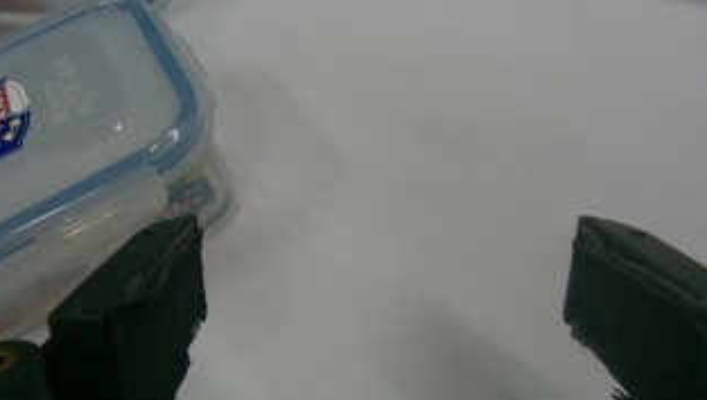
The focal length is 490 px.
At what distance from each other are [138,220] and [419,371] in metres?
0.09

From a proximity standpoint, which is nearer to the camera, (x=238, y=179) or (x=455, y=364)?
(x=455, y=364)

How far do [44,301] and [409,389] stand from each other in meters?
0.11

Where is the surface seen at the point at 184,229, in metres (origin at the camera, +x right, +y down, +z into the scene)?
(-0.031, 0.005, 0.088)

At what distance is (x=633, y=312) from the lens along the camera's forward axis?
0.252ft

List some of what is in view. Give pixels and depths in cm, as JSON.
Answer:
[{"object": "smaller container", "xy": [10, 206], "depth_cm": 12.5}]

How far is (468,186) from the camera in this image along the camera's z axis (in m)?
0.17

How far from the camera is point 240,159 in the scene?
0.19 meters

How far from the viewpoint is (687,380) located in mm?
67

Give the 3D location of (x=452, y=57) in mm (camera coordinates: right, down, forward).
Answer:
(41, -59, 207)

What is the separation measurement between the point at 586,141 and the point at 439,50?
0.237ft

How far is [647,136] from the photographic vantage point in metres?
0.17

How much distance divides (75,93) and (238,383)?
99 mm

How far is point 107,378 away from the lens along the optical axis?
0.06 metres

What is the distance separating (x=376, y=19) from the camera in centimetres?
22.9

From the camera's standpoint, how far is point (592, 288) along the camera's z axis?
0.09 m

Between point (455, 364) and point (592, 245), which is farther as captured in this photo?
point (455, 364)

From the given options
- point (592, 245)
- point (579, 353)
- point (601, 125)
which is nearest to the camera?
point (592, 245)
